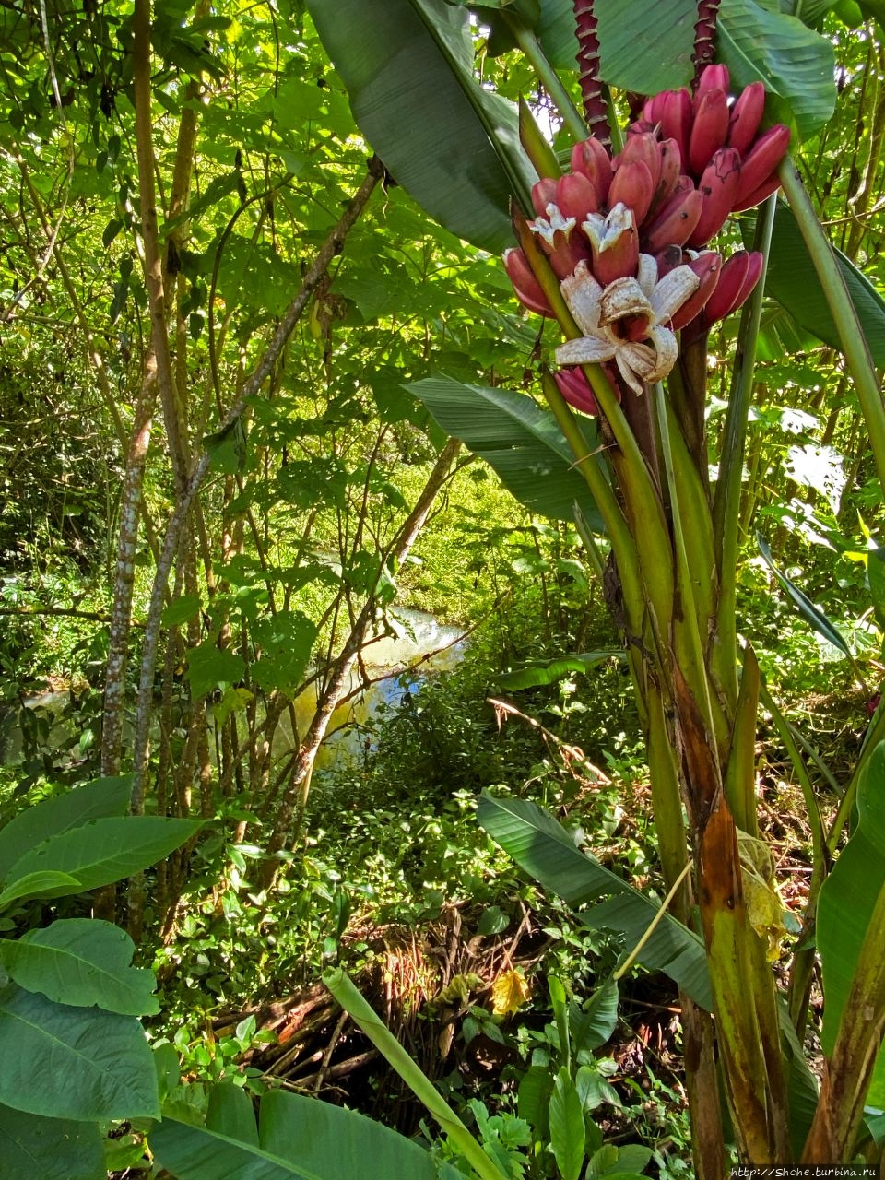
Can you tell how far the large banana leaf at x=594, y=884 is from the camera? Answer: 79.9 cm.
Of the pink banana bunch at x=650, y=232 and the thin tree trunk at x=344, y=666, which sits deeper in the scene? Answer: The thin tree trunk.
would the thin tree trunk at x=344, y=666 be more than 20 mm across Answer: Yes.
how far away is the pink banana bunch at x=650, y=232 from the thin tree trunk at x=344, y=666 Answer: 128.9 cm.
